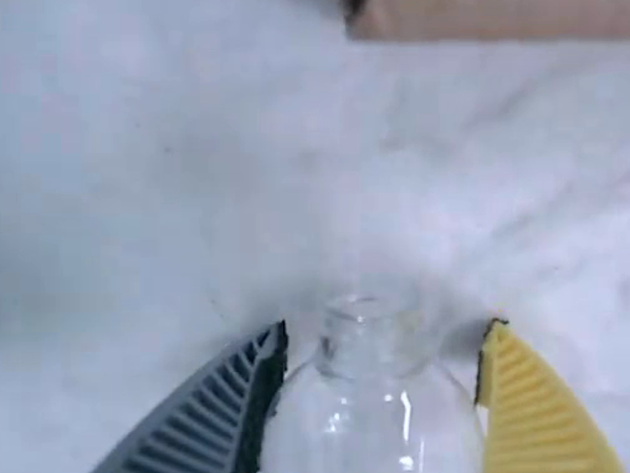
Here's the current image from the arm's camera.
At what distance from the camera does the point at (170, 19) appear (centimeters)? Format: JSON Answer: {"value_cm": 10.5}
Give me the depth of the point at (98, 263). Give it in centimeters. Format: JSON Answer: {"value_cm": 12.1}
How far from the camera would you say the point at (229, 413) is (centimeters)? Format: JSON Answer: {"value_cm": 9.9}
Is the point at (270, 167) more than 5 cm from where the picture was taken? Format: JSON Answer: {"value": true}
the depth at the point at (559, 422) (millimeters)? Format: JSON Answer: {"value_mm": 96}
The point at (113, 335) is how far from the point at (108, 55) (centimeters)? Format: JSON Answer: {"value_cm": 5.9}
